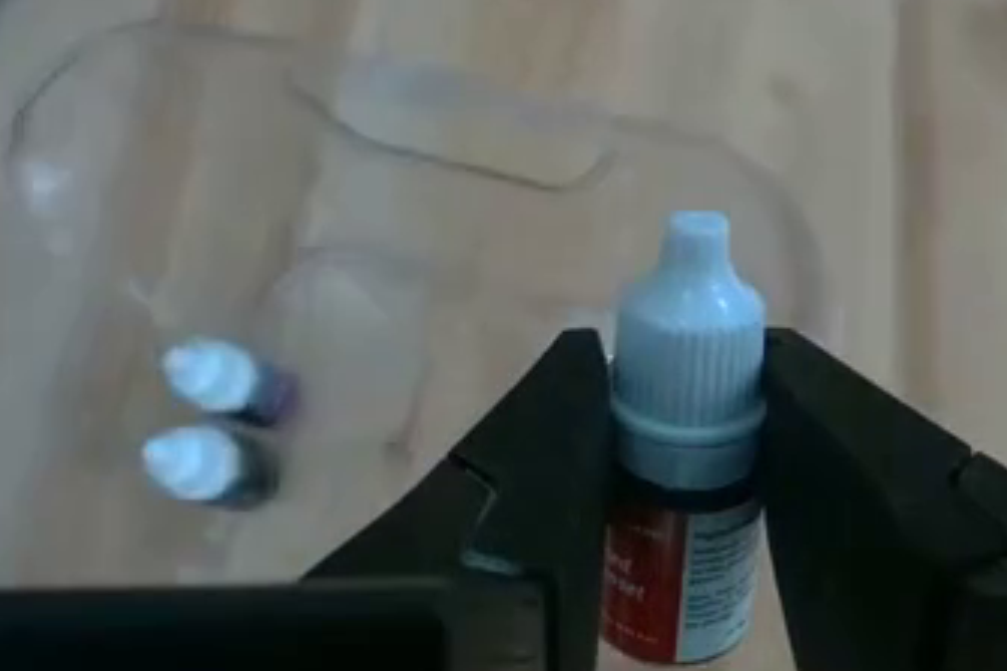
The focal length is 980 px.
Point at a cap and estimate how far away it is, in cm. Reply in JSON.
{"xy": [193, 458], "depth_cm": 24.0}
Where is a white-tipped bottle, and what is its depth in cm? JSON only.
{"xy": [686, 401], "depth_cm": 9.4}
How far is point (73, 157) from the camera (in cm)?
32.4
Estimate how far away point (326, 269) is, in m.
0.299
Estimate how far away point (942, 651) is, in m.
0.063
